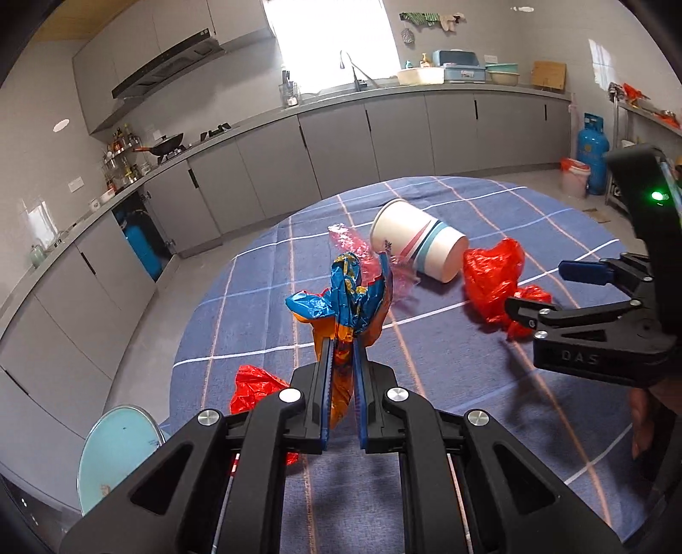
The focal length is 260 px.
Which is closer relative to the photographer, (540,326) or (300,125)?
(540,326)

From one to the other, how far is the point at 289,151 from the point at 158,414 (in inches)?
65.76

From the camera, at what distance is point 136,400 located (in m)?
0.908

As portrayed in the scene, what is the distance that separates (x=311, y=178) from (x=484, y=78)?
1716 millimetres

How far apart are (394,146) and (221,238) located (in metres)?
1.441

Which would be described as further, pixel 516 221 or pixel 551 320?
pixel 516 221

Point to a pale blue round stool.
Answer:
(117, 452)

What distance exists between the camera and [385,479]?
0.129 m

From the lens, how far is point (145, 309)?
4.480ft

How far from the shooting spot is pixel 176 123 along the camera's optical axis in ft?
5.503

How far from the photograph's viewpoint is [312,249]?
1.145ft

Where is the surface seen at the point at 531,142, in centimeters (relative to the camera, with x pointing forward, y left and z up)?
(158.8, -163.3, 118.4)

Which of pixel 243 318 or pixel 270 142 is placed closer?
pixel 243 318

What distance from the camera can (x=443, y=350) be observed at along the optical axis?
199mm

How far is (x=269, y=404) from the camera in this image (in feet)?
0.233

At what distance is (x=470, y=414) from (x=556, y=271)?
0.844ft

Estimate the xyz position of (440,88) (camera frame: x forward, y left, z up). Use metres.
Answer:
(1.339, -0.671, 1.298)

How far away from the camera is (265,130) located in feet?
4.699
